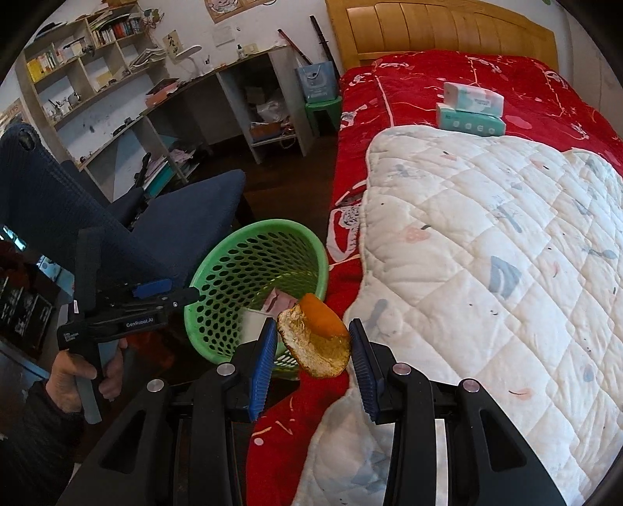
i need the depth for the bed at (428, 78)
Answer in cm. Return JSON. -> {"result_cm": 65.9}
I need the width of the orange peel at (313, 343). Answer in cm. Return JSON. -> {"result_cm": 2.9}
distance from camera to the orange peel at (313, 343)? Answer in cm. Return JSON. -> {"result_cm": 11.0}
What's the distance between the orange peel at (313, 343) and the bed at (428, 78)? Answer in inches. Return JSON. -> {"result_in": 42.2}
